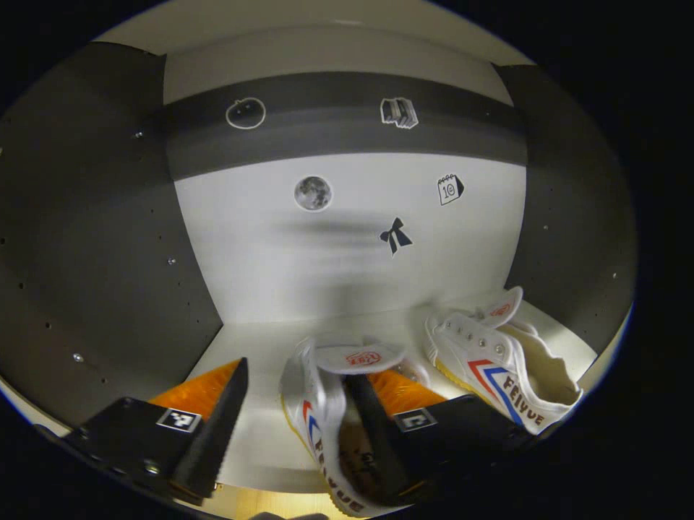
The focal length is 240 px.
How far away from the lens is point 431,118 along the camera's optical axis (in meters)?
0.200

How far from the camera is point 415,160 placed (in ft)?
0.732

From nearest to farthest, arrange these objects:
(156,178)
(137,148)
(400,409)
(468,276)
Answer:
(400,409) < (137,148) < (156,178) < (468,276)

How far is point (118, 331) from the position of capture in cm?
9.5

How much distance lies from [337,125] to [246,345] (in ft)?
0.992

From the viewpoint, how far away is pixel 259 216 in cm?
22.5

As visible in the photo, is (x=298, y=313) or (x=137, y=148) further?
(x=298, y=313)

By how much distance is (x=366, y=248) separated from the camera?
26.6 centimetres

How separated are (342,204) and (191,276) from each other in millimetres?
196

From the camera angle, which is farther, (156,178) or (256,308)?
(256,308)

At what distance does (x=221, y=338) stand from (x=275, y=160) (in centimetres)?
25.9

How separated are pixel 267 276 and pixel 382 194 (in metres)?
0.171

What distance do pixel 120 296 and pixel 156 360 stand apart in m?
0.076

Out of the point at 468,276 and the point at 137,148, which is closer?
the point at 137,148

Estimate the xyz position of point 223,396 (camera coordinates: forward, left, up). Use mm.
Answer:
(80, 55, -75)

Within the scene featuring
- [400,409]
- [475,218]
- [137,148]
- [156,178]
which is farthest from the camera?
[475,218]

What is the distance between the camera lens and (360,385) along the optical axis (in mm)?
107

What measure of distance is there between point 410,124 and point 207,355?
1.247ft

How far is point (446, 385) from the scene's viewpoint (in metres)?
0.170

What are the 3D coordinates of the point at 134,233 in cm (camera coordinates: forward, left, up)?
(13.0, 17.2, 2.7)

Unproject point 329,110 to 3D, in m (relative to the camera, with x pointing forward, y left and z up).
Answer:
(0.183, 0.009, 0.166)

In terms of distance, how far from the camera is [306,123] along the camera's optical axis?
0.612ft

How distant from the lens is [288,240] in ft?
0.804
